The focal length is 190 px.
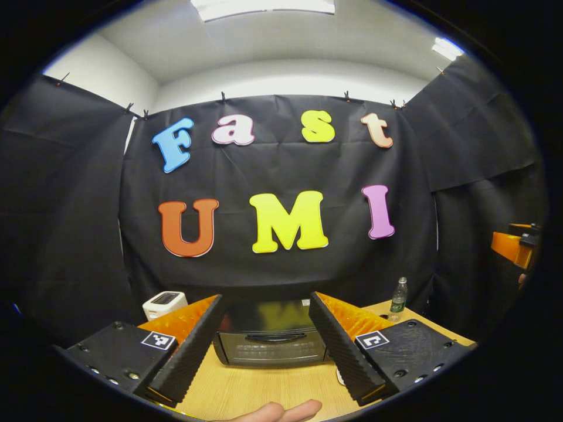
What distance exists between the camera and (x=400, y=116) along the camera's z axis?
93.7cm

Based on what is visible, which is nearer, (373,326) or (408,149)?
(373,326)

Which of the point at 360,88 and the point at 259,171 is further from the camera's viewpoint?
the point at 360,88

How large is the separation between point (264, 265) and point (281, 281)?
0.362 ft

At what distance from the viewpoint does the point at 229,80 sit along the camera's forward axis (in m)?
1.043

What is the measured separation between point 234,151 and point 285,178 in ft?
1.004

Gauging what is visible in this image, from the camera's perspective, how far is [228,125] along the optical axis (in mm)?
912

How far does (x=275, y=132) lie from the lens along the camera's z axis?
935mm

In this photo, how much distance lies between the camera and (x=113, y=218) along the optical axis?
26.14 inches

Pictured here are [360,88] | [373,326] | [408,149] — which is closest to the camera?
[373,326]

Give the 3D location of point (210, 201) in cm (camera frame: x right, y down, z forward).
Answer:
(-33.0, -5.2, 82.5)

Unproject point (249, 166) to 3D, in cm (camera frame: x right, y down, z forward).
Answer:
(-15.5, -24.8, 88.8)

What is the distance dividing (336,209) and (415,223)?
1.483 ft

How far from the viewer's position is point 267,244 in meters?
0.798

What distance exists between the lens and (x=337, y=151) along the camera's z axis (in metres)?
0.942

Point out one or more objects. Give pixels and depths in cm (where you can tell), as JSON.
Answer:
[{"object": "wooden table", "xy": [271, 390]}, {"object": "closed oven", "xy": [271, 340], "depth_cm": 32.9}]

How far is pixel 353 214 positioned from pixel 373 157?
401mm

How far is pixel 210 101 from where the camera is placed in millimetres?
920
